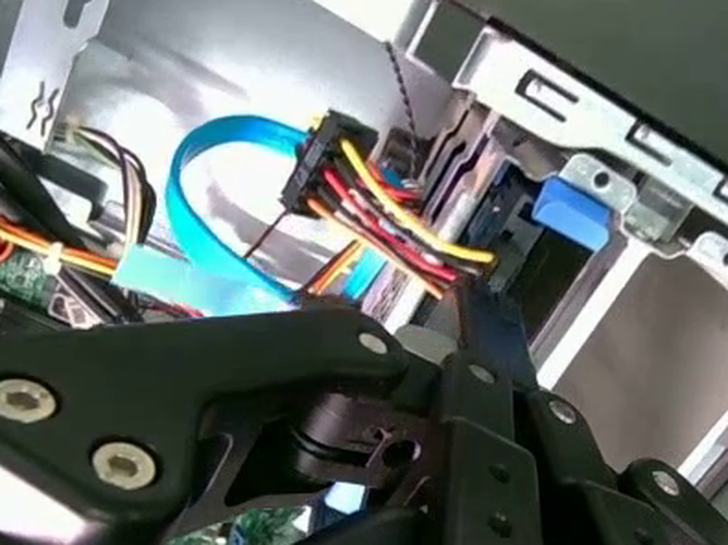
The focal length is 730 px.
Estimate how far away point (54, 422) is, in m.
0.071
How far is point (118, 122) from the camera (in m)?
0.297
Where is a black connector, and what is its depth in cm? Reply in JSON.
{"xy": [319, 153], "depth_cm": 16.0}
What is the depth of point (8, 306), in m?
0.308
